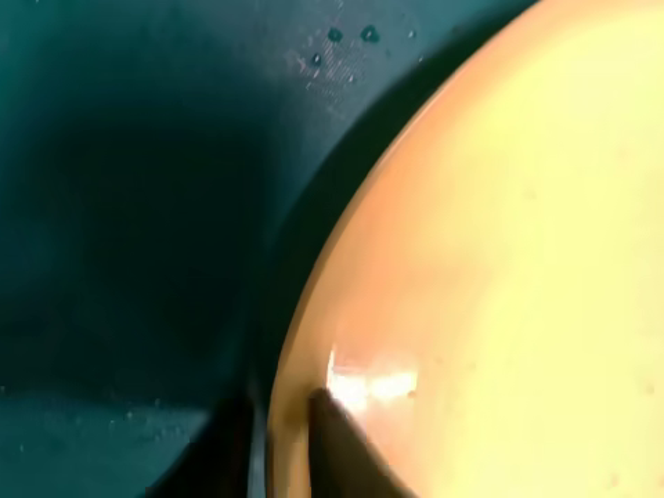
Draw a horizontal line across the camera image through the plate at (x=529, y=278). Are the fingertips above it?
no
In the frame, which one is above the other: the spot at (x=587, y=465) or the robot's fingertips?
the robot's fingertips
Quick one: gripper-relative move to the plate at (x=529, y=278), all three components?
right: 57 millimeters / up: 22 millimeters / forward: 17 millimeters
